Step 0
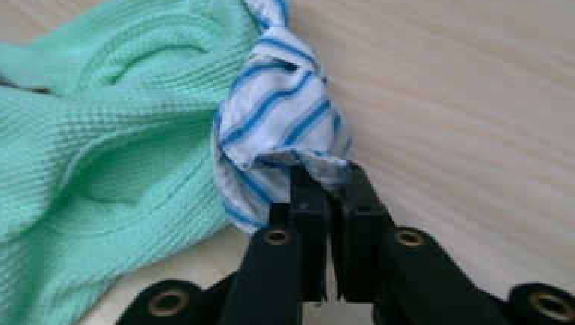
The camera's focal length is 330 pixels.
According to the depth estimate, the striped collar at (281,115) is 9 cm from the camera.
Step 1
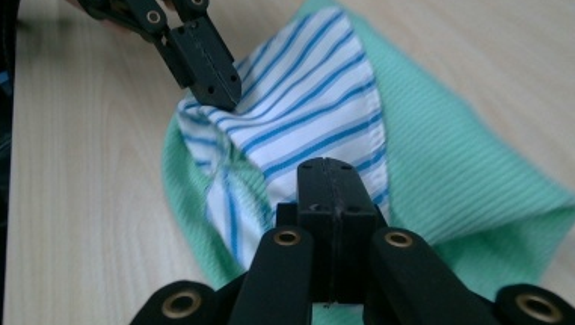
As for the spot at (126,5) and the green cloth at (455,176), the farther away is the spot at (126,5).
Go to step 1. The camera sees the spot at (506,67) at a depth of 18 cm.
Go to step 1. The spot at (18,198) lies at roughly 19 cm from the camera.
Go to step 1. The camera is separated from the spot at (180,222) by 15 cm.
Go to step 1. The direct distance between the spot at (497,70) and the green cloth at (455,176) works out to 11 cm.
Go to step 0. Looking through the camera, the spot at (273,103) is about 9 cm away.
